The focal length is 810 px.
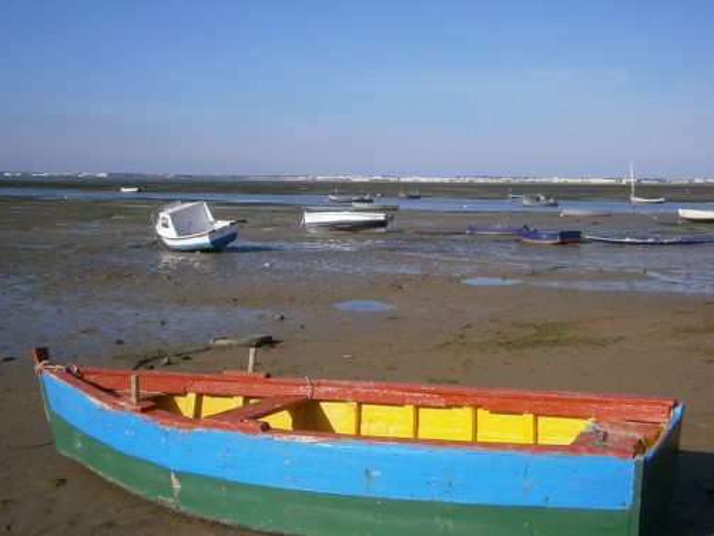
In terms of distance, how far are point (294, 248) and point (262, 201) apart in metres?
43.8

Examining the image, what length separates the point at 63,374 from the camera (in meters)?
7.10

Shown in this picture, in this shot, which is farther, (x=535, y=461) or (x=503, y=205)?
(x=503, y=205)

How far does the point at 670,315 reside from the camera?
14.3 m

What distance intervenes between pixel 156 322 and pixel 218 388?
23.2 ft

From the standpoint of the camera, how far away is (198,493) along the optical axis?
5821 mm

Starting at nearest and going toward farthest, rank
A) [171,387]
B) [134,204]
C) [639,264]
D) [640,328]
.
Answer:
[171,387] < [640,328] < [639,264] < [134,204]

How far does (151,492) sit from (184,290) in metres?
11.7

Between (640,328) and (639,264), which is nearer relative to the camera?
(640,328)

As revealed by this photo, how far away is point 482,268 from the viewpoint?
2198 centimetres

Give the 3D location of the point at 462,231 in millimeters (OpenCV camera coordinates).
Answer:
(4788, -1649, 36576)

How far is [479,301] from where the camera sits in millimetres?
16178

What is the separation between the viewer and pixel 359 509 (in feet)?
17.0

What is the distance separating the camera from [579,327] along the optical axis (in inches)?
522

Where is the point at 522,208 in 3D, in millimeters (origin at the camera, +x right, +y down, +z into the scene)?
(12549, -4488, 61120)

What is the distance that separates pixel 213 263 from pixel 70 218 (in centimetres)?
2242

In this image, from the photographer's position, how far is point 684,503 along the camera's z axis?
6153 millimetres

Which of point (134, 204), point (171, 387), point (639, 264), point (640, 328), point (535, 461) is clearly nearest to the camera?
point (535, 461)

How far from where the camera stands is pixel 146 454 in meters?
6.06

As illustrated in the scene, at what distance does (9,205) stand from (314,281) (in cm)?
3943

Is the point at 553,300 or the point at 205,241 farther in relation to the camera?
the point at 205,241

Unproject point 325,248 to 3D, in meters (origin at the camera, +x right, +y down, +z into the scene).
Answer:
(-1.08, -0.66, 27.89)

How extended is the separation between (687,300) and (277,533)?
1306cm
